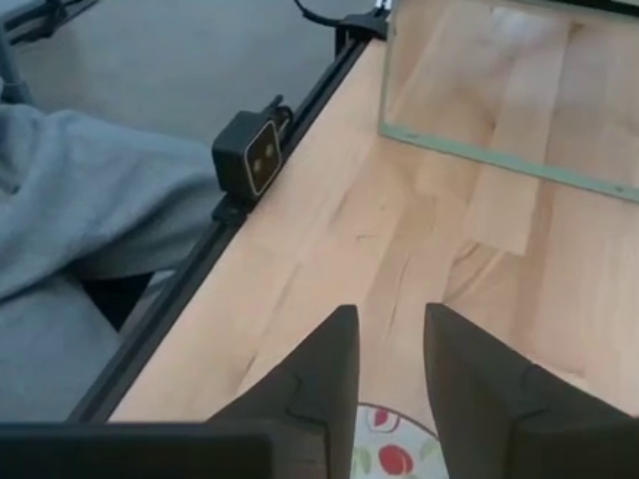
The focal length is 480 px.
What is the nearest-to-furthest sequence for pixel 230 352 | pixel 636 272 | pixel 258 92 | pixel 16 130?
pixel 230 352 < pixel 636 272 < pixel 16 130 < pixel 258 92

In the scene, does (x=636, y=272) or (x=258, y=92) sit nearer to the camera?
(x=636, y=272)

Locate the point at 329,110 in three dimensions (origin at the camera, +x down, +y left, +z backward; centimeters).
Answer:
(-11.8, -1.0, -43.5)

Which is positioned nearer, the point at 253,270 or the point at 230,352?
the point at 230,352

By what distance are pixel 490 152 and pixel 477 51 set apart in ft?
0.539

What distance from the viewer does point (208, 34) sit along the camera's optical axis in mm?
2215

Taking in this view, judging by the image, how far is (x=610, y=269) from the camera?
0.320 m

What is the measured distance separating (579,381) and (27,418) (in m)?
0.494

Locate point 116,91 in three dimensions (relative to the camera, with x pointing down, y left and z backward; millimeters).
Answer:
(-592, 808, -1947)

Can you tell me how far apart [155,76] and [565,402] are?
217.7 centimetres

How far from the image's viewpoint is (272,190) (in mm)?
372

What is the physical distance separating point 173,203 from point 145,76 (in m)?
1.574

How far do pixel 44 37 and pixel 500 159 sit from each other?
246.0cm

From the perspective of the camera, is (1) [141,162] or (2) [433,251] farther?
(1) [141,162]

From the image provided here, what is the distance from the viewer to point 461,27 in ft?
1.735

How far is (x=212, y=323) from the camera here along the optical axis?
0.988ft

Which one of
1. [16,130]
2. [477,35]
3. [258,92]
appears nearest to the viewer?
[477,35]

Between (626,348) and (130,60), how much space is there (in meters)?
2.222

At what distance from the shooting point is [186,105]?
187.4cm

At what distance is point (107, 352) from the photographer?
1.801ft

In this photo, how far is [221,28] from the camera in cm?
224.2

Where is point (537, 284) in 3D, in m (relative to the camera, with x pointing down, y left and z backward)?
(0.030, -0.149, -0.313)

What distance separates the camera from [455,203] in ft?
1.184
